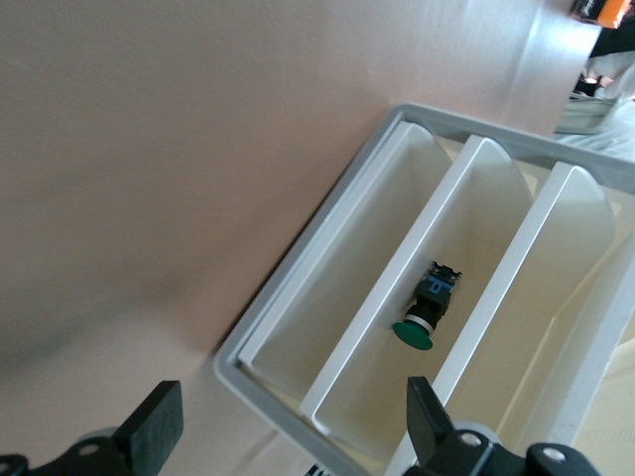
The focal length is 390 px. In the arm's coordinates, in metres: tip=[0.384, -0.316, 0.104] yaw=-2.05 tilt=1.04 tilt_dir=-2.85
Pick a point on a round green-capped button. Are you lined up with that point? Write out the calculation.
Round green-capped button: at (429, 303)
Spot straight below the gripper: (150, 267)
Offset right in the image ≈ 0.180 m
Offset up in the image ≈ -0.131 m
Image right, in the arm's axes = (cos(yaw), sin(yaw)) = (cos(-2.05), sin(-2.05)) = (-0.461, -0.887)
Image up, in the arm's axes = (-sin(yaw), cos(yaw)) = (0.887, -0.461)
Move = offset right × image right + offset up × image up = 0.180 × (-0.461, -0.887) + (-0.131) × (0.887, -0.461) = (-0.199, -0.099) m
Target = tip + move = (0.384, -0.316) + (-0.199, -0.099) = (0.185, -0.415) m
Distance to move = √((-0.199)² + (-0.099)²) = 0.222 m
Lined up (within 0.02 m)? 0.222 ≥ 0.02, so no
